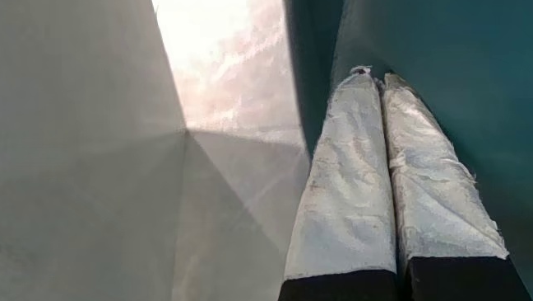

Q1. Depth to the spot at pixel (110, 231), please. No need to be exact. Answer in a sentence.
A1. The depth of the spot at pixel (110, 231) is 720 millimeters.

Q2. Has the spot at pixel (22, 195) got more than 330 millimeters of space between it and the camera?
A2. Yes

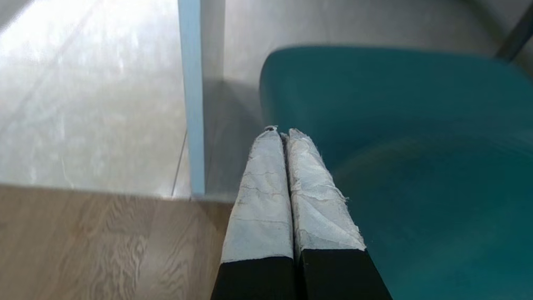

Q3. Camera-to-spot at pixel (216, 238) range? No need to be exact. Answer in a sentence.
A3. The spot at pixel (216, 238) lies at roughly 1010 millimeters from the camera.

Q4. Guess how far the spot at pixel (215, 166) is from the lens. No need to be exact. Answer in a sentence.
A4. The z-distance from the camera to the spot at pixel (215, 166) is 1204 millimeters.

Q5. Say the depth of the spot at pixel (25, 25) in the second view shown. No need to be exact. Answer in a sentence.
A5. The distance between the lens and the spot at pixel (25, 25) in the second view shown is 1633 millimeters.

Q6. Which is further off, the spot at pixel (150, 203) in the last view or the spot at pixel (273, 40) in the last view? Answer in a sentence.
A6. Between the spot at pixel (150, 203) in the last view and the spot at pixel (273, 40) in the last view, the more distant from the lens is the spot at pixel (273, 40) in the last view.

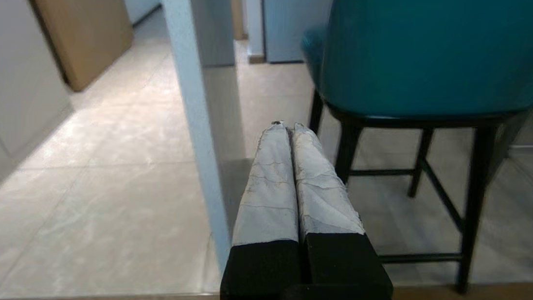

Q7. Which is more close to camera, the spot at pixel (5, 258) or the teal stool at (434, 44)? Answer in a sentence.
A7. The spot at pixel (5, 258) and the teal stool at (434, 44) differ in depth, and the closer of them is the teal stool at (434, 44).

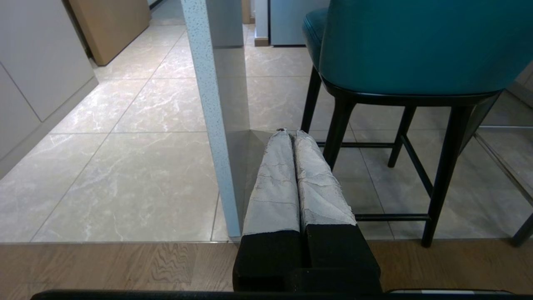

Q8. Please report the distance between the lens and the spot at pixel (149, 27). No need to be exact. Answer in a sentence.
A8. Looking through the camera, the spot at pixel (149, 27) is about 2744 millimeters away.

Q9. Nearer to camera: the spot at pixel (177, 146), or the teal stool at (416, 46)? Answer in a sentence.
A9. When the spot at pixel (177, 146) and the teal stool at (416, 46) are compared by distance to the camera, the closer is the teal stool at (416, 46).

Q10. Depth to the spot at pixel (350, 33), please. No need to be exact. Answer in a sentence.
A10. The camera's distance to the spot at pixel (350, 33) comes out to 464 millimeters.

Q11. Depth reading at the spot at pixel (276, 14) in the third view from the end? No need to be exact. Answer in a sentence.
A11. The spot at pixel (276, 14) in the third view from the end has a depth from the camera of 2037 millimeters.

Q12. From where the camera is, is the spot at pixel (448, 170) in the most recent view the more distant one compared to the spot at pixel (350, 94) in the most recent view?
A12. Yes

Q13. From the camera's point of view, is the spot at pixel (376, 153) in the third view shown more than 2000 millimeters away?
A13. No

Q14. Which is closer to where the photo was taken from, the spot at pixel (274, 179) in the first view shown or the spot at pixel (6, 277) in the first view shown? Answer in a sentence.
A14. Of the spot at pixel (274, 179) in the first view shown and the spot at pixel (6, 277) in the first view shown, the camera is closer to the spot at pixel (6, 277) in the first view shown.

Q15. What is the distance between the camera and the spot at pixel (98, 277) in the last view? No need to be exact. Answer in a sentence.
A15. Measured from the camera, the spot at pixel (98, 277) in the last view is 849 millimeters away.

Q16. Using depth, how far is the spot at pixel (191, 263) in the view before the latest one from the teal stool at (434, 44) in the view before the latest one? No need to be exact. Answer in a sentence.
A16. The straight-line distance between the spot at pixel (191, 263) in the view before the latest one and the teal stool at (434, 44) in the view before the latest one is 886 millimeters.

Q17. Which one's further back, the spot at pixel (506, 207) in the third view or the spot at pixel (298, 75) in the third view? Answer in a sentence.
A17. Of the spot at pixel (506, 207) in the third view and the spot at pixel (298, 75) in the third view, the one with the larger depth is the spot at pixel (298, 75) in the third view.

